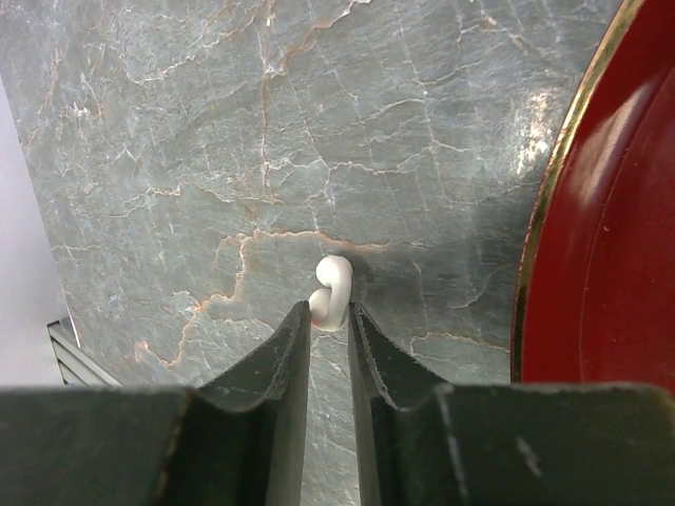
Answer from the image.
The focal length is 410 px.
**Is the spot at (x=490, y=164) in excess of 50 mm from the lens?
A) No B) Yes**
B)

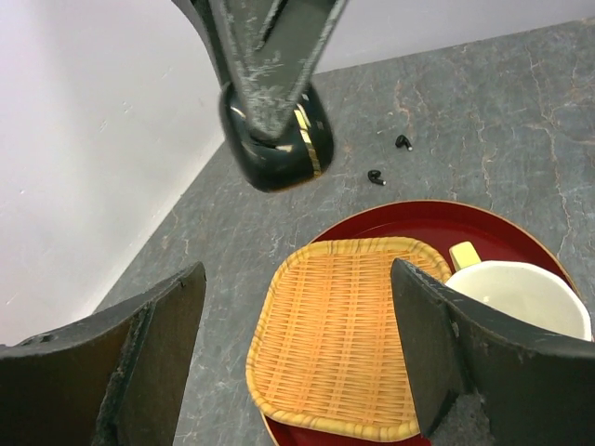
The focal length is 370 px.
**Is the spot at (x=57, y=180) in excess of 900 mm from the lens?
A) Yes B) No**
B)

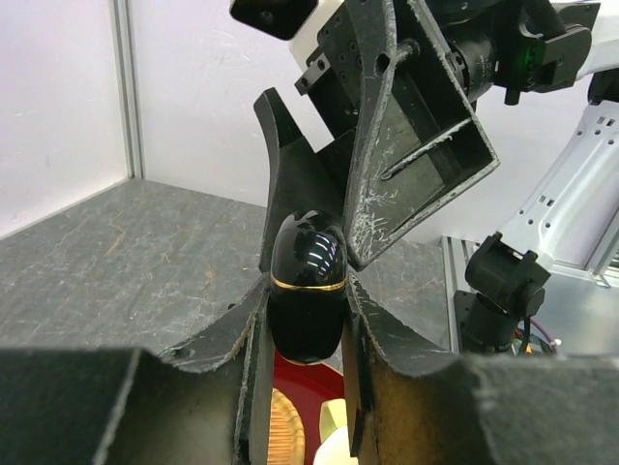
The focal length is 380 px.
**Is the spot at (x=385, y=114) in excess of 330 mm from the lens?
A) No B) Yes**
A)

